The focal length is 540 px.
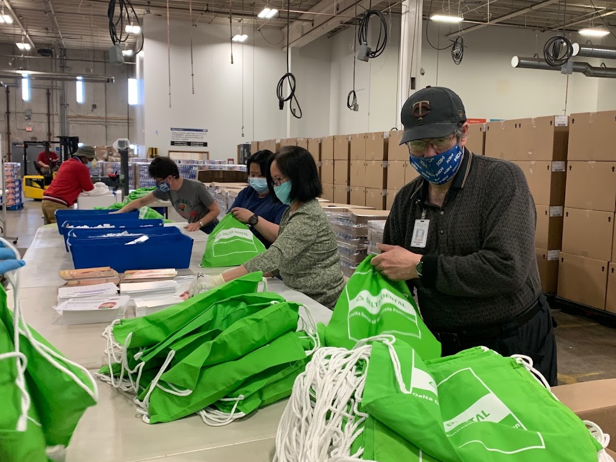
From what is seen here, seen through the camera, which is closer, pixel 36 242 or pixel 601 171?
pixel 36 242

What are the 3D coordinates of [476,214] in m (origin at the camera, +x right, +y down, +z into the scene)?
(0.53, -0.05, 1.68)

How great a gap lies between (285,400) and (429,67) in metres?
13.1

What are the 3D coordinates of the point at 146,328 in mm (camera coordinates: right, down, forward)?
(-426, 258, 1420)

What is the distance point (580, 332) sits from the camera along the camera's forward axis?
492cm

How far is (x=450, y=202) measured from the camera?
1750 mm

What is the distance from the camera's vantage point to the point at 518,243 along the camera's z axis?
5.20 ft

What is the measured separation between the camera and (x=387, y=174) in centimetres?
736

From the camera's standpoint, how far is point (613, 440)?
1.35 meters

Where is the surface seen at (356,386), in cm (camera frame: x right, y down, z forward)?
(9, 30, 102)

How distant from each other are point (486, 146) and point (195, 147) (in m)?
9.49

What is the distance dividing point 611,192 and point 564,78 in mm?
10787

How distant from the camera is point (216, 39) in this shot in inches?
550

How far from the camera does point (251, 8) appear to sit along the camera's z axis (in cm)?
1338

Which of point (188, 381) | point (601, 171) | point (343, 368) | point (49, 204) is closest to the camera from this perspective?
point (343, 368)

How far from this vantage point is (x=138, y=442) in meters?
1.23

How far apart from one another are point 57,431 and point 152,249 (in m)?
1.91

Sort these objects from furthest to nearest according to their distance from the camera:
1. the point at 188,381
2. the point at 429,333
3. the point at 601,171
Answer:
the point at 601,171 → the point at 429,333 → the point at 188,381

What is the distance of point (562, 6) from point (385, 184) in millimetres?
7917

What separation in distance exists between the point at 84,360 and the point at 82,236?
151 centimetres

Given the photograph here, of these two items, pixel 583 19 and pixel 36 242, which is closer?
pixel 36 242

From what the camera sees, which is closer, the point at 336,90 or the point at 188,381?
the point at 188,381

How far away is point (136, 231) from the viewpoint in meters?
3.24
